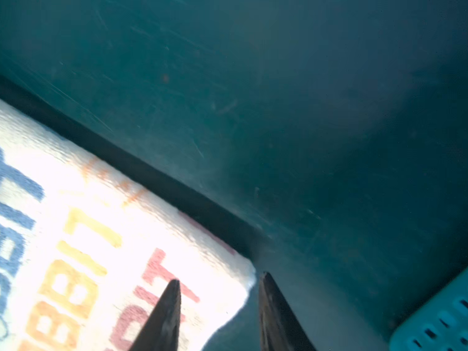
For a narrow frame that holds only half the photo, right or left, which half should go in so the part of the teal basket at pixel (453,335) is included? Right
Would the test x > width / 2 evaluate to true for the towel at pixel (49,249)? No
